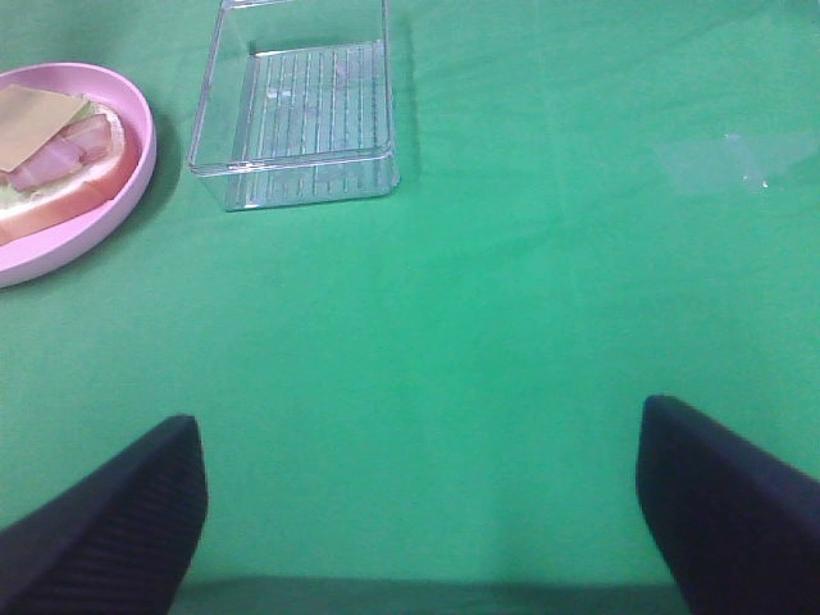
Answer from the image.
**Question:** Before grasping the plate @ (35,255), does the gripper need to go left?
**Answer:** yep

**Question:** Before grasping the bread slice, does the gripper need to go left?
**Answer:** yep

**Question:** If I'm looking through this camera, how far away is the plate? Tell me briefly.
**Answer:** Roughly 39.9 cm from the viewpoint.

